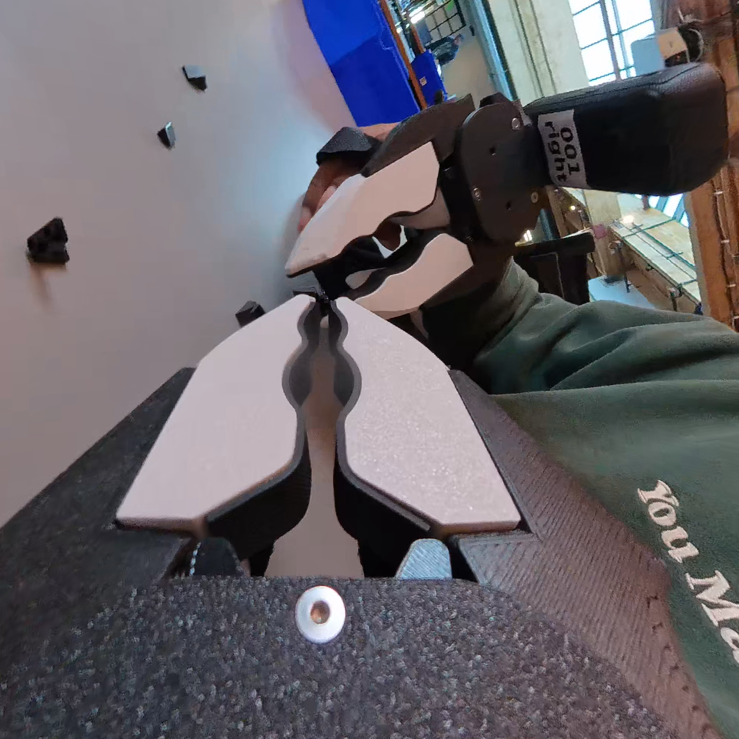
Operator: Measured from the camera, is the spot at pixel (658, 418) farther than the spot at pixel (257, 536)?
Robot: Yep
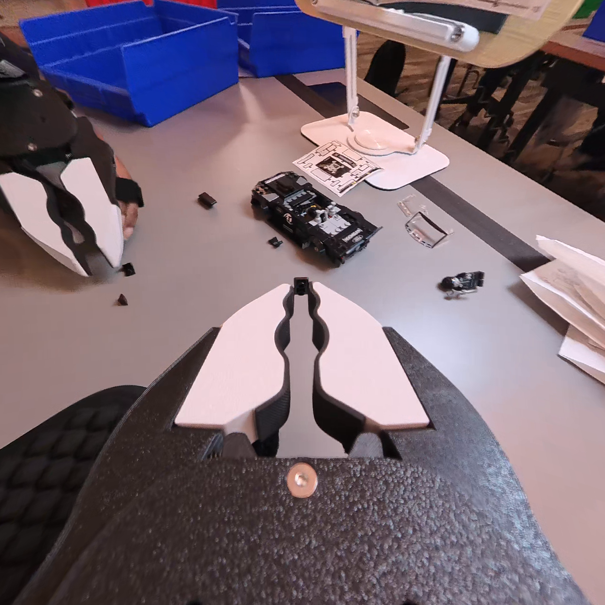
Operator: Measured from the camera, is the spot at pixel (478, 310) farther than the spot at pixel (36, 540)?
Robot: Yep
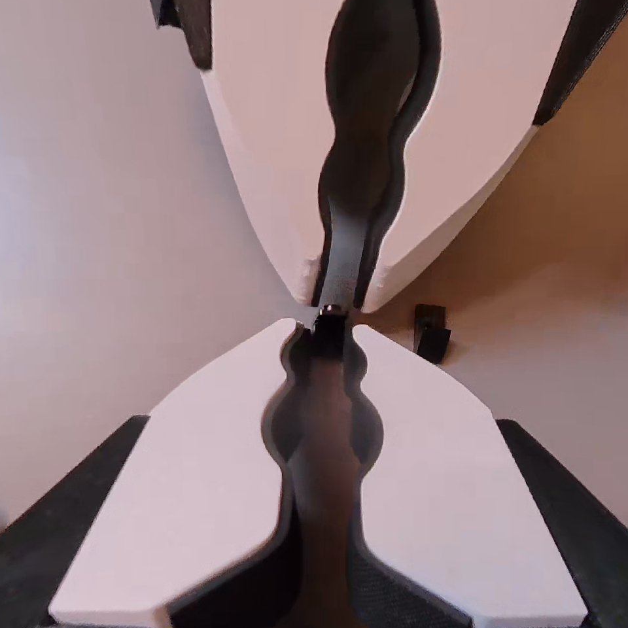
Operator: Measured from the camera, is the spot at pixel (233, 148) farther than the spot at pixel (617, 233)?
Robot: Nope
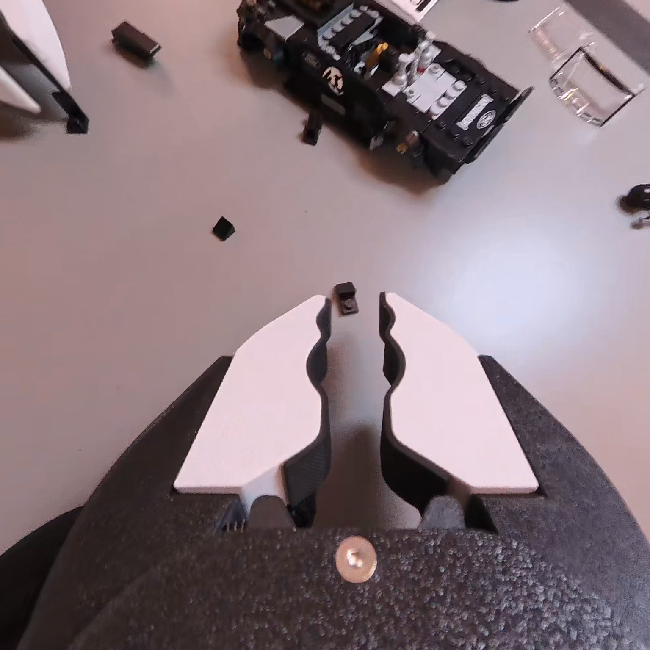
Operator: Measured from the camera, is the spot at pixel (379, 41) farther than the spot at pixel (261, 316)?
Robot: Yep
